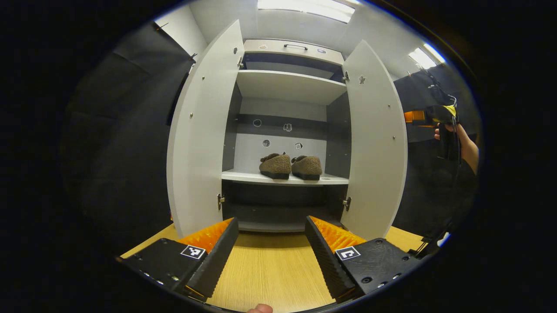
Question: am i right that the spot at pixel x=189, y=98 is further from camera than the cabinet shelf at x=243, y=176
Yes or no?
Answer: No

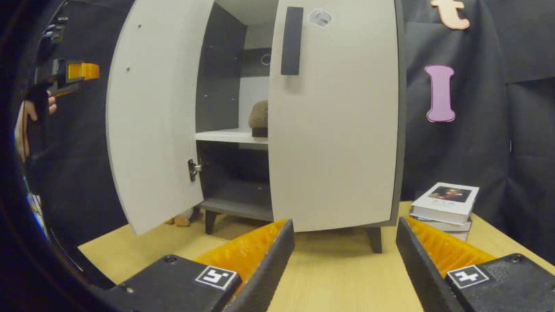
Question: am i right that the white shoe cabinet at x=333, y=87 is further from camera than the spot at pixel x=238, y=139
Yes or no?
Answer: No

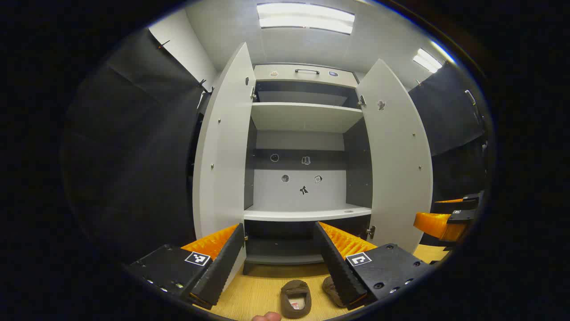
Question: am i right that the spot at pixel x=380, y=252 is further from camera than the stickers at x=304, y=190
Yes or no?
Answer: No

